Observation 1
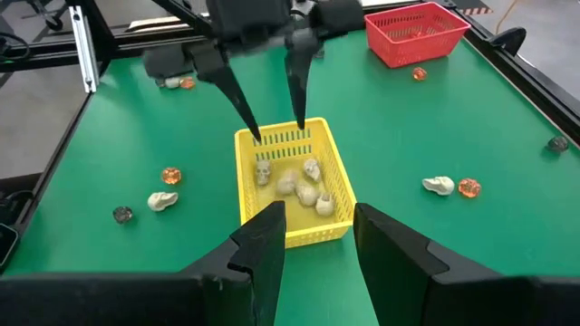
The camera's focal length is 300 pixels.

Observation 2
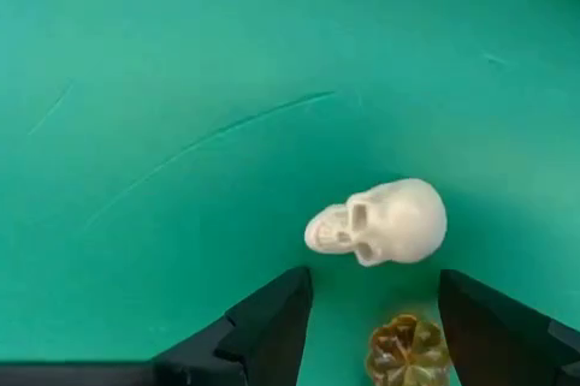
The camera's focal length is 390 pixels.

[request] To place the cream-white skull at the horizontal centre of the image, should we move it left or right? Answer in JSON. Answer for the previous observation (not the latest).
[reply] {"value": "right"}
